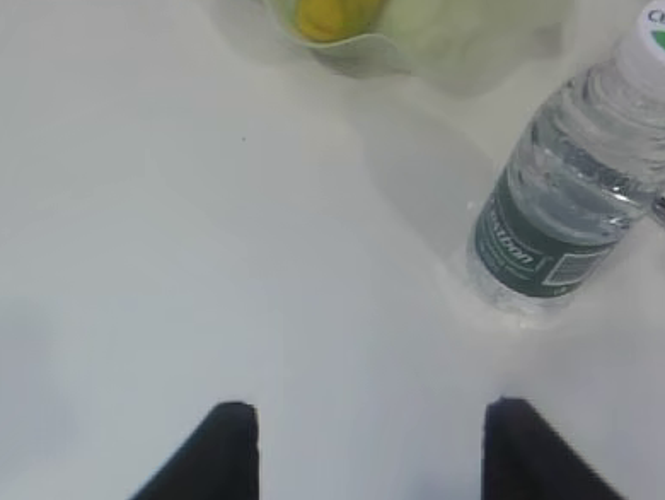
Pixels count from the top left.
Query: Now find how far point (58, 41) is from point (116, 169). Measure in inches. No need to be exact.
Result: I'd say 4 inches.
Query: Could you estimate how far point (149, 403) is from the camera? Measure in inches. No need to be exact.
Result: Its depth is about 15 inches.
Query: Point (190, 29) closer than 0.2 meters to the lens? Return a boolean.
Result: False
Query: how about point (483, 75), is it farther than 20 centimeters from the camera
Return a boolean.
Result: True
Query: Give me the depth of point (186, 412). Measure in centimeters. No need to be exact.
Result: About 37 centimeters from the camera.
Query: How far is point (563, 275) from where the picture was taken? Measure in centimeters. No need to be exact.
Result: 37 centimeters, roughly.
